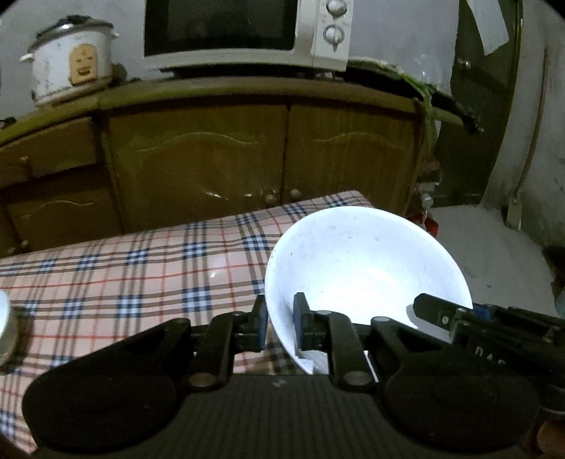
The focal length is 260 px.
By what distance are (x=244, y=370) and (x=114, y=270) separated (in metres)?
0.26

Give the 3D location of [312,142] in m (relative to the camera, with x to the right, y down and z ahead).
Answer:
(0.066, -0.211, 0.533)

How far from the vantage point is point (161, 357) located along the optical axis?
67 mm

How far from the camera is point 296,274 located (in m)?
0.19

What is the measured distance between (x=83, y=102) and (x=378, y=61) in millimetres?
700

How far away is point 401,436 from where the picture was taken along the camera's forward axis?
0.04 m

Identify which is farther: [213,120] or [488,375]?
[213,120]

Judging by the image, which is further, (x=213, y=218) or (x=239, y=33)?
(x=213, y=218)

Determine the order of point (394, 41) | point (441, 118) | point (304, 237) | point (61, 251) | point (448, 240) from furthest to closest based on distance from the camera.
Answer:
point (448, 240)
point (394, 41)
point (441, 118)
point (61, 251)
point (304, 237)

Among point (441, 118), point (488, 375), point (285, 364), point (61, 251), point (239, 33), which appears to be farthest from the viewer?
point (441, 118)

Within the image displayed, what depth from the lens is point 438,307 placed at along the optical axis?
149 millimetres

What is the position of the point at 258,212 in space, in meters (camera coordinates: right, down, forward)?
(-0.050, -0.063, 0.565)

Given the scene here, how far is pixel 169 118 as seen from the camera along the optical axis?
0.43m

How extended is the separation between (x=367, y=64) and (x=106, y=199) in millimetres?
740

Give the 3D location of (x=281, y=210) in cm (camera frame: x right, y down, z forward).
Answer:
(0.1, -6.1, 53.2)

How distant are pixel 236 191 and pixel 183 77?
30.5 centimetres

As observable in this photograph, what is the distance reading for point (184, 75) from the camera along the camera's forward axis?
0.48m

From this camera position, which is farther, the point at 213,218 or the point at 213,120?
the point at 213,218

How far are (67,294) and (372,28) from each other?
124.5 cm

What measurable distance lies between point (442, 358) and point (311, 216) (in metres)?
0.15

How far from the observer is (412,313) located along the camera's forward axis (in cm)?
18.2

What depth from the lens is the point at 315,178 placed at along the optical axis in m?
0.59

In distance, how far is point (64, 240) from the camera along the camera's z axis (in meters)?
0.51
